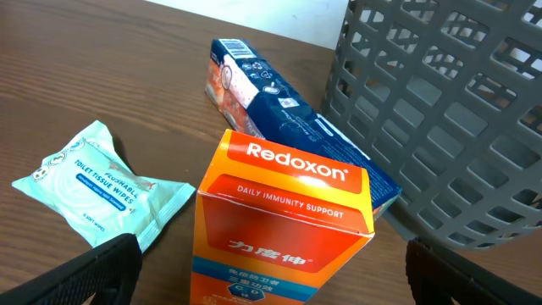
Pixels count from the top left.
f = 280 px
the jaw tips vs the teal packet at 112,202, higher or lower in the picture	lower
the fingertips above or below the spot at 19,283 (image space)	above
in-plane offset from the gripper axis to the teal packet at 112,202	116mm to the left and 48mm down
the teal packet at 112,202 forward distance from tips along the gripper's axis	91mm
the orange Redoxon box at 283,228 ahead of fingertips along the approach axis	12mm
